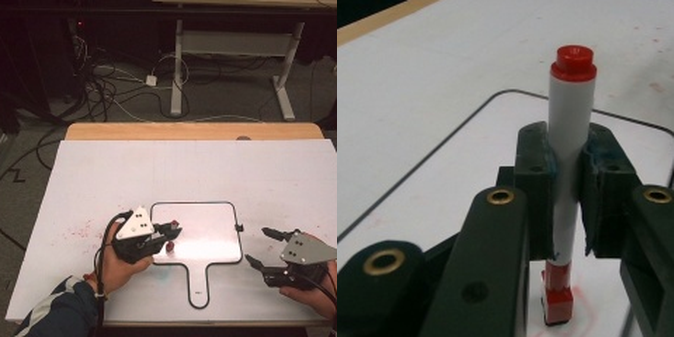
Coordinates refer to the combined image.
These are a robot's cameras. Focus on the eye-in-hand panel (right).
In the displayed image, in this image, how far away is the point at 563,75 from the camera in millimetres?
84

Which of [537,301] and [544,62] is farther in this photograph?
[544,62]

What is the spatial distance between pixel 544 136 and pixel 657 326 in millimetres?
62

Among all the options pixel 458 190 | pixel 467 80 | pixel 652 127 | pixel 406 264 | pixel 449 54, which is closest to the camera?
pixel 406 264

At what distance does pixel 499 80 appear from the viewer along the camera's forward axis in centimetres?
30.7

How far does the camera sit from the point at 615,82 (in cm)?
29.0

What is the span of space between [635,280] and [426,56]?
0.340 m

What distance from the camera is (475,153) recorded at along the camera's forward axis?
0.229 metres

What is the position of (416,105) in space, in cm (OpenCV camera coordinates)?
(-7.6, -5.5, 28.8)

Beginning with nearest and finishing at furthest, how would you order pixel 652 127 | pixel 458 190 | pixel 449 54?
pixel 458 190 < pixel 652 127 < pixel 449 54

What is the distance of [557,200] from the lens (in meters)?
0.103

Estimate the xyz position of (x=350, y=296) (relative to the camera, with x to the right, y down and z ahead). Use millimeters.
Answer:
(-25, 21, 55)

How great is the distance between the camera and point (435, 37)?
0.393 metres

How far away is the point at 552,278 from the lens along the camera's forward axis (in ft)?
0.393

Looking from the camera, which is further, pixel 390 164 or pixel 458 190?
pixel 390 164

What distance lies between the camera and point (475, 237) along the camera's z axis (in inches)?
2.55

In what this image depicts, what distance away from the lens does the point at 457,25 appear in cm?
41.3

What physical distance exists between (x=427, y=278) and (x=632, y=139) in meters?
0.195

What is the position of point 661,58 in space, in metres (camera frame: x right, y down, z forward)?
(0.164, -0.115, 0.315)

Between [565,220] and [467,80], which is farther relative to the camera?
[467,80]

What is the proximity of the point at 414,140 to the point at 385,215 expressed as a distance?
0.240 feet

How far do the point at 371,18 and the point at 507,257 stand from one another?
0.539 m

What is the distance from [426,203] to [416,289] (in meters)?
0.143
